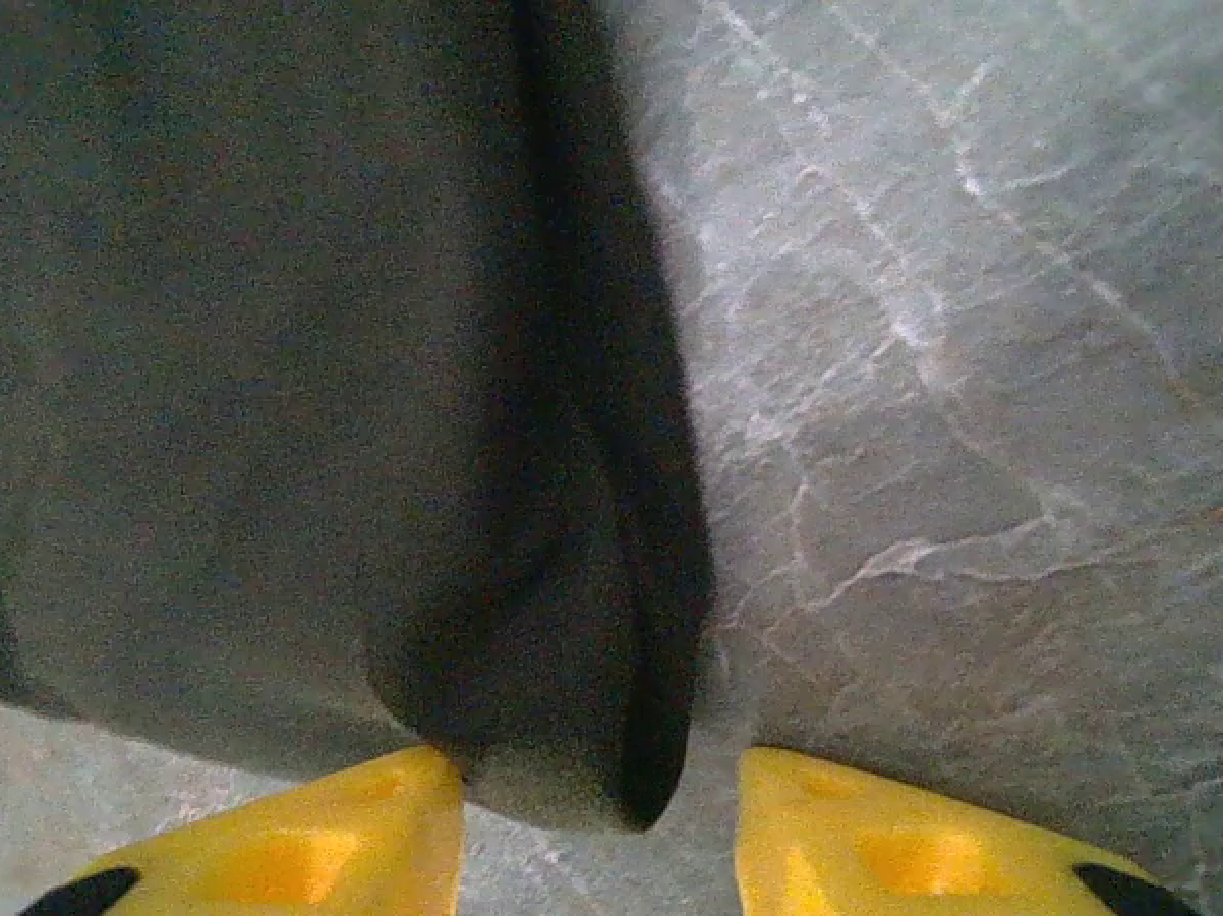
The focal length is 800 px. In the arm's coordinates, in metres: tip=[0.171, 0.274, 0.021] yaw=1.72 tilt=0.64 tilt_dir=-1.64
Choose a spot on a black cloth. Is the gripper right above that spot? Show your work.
Black cloth: pixel (318, 479)
Spot straight below the gripper: (599, 781)
Error right in the picture ≈ -0.045 m
Error up in the picture ≈ 0.030 m
Picture right, in the arm's axes = (cos(yaw), sin(yaw)) = (cos(1.72), sin(1.72)) = (-0.149, 0.989)
Picture up, in the arm's axes = (-sin(yaw), cos(yaw)) = (-0.989, -0.149)
Move = error right * picture right + error up * picture up = -0.045 * (-0.149, 0.989) + 0.030 * (-0.989, -0.149) = (-0.023, -0.049) m
Target = tip + move = (0.171, 0.274) + (-0.023, -0.049) = (0.148, 0.225) m
Length of the move = sqrt((-0.023)^2 + (-0.049)^2) = 0.054 m
Lined up (within 0.02 m)? 0.054 >= 0.02, so no
